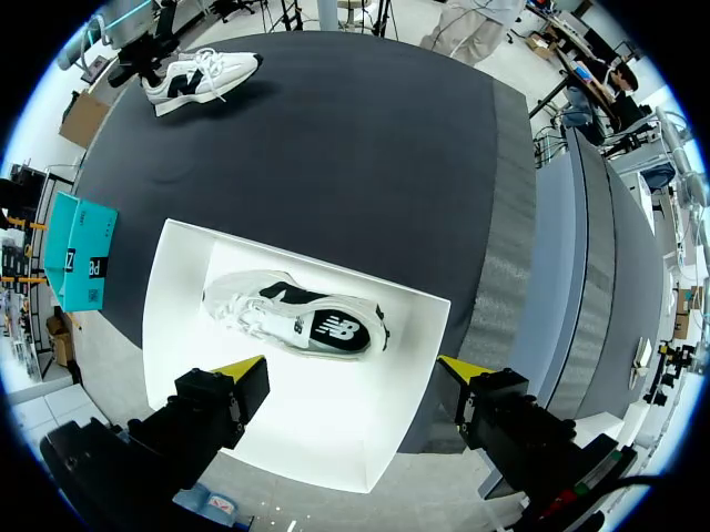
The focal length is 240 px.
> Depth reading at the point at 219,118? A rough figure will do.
390 millimeters
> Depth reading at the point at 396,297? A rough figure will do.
377 millimeters
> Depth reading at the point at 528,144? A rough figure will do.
399 millimeters
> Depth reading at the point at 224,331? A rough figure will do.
369 millimeters
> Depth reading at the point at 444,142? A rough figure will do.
393 millimeters
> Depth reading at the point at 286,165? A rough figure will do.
387 millimeters
